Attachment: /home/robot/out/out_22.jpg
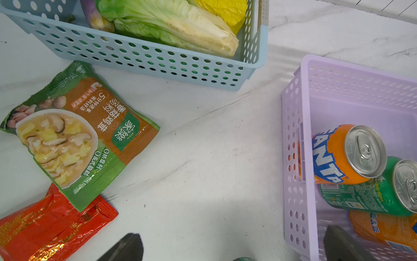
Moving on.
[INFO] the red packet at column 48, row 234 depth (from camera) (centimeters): 20.8
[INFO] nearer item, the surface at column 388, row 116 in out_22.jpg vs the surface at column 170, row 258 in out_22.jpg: surface at column 170, row 258 in out_22.jpg
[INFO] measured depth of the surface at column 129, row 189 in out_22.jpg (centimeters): 24.7
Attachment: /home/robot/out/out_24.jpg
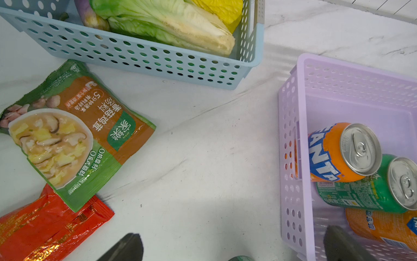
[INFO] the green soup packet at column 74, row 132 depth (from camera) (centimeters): 23.4
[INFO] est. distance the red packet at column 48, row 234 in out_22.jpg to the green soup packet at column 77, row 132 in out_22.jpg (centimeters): 10.6
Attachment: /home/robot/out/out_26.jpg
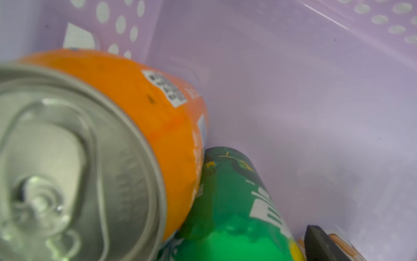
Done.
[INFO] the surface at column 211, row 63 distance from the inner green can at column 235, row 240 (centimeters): 11.3
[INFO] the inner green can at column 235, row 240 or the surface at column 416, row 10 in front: inner green can at column 235, row 240
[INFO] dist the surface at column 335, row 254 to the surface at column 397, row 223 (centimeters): 16.6
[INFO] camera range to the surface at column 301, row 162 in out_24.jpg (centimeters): 20.7
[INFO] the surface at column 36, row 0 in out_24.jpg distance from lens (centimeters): 24.4
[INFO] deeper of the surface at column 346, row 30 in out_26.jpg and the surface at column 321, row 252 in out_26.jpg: surface at column 346, row 30 in out_26.jpg
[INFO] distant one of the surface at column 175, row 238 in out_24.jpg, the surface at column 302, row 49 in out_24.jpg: surface at column 302, row 49 in out_24.jpg
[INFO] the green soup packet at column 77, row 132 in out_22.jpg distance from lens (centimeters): 23.8
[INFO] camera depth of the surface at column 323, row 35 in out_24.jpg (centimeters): 36.2
